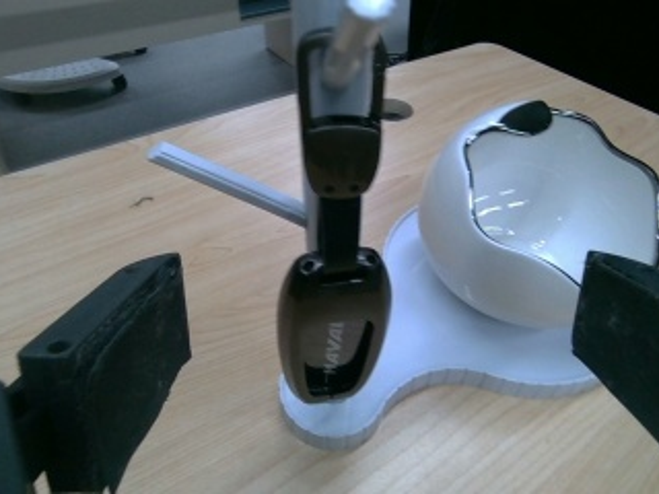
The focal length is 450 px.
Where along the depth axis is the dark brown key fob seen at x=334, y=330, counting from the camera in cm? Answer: 15.9
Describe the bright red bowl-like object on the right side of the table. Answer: The bowl-like object on the right is white rather than red, with a dark wavy rim.
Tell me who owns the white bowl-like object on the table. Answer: The photo doesn't show who owns it, so I can't tell.
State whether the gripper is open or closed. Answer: The gripper is open, with its two dark fingers spread apart.
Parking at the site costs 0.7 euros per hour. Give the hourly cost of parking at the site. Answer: Parking at the site costs 0.7 euros per hour.
